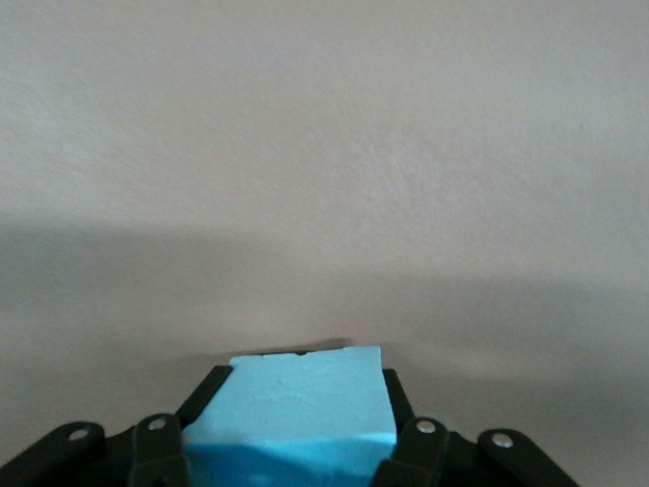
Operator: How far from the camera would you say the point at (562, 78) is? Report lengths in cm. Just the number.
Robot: 17.8
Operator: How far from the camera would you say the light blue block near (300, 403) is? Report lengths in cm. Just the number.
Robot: 11.7
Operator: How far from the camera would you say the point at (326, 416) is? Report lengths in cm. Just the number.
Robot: 11.0
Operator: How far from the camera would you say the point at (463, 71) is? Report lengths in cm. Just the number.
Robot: 17.3
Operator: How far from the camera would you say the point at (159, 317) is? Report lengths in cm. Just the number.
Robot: 16.4
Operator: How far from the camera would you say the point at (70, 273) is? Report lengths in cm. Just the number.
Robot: 15.8
